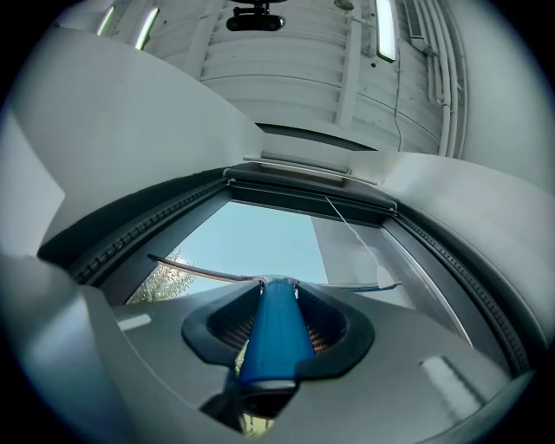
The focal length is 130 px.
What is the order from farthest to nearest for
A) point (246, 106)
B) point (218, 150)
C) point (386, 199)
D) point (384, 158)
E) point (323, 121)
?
point (246, 106) > point (323, 121) > point (384, 158) > point (386, 199) > point (218, 150)

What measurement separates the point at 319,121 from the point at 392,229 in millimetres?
1078

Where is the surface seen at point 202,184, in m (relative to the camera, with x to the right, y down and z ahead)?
(-0.222, -0.095, 0.331)

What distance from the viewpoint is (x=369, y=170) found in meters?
0.737

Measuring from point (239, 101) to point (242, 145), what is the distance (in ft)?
3.520

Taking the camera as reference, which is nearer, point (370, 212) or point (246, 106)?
point (370, 212)

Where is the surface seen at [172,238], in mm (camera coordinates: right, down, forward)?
(-212, 41, 210)

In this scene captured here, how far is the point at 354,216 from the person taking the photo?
468 mm

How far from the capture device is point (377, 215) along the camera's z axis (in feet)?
1.502

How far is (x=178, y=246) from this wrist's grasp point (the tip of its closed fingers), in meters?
0.245

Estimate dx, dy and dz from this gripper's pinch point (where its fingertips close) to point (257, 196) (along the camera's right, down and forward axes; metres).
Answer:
(-0.075, -0.130, 0.352)

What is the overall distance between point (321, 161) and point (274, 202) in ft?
2.676

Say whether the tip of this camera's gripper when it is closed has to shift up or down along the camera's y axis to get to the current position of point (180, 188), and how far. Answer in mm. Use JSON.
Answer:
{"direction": "up", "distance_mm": 121}

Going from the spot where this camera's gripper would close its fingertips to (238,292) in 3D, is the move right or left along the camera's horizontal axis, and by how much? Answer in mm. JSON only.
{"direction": "left", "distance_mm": 19}

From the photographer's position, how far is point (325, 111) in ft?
3.597

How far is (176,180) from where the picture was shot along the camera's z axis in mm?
242

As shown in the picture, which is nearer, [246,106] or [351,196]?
[351,196]

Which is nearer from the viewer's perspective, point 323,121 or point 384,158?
point 384,158

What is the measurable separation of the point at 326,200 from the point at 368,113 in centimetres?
148.5

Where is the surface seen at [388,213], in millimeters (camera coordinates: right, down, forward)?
(427, -16, 432)

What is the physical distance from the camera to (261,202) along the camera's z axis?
47.8 centimetres

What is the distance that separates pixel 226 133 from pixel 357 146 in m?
1.205

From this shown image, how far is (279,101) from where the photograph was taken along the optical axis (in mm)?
1089

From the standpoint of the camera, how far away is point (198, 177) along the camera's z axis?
318 millimetres

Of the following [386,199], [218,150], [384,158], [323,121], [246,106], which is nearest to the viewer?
[218,150]

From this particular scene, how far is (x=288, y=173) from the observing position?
105.8 centimetres

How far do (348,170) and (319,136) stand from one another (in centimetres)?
41.1
